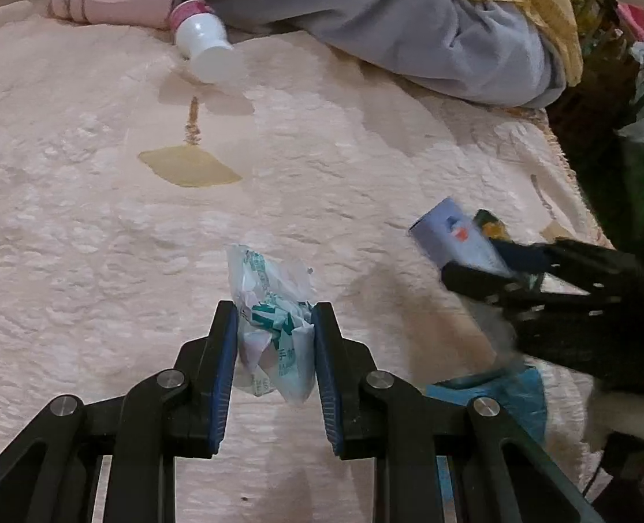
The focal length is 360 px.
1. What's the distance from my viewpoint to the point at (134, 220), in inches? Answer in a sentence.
In camera coordinates, the point at (134, 220) has a depth of 7.9in.
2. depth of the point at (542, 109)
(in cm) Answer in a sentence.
From the lens, the point at (542, 109) is about 46.7cm away.
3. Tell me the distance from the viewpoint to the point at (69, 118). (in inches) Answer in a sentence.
Seen from the camera, the point at (69, 118) lies at a depth of 8.3in.
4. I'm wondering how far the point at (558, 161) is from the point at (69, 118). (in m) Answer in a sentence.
The actual distance between the point at (69, 118) and the point at (558, 161) is close to 0.557m.
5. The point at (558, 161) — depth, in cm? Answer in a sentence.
Along the camera's viewing axis, the point at (558, 161) is 39.6cm out.
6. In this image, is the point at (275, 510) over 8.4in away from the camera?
No.
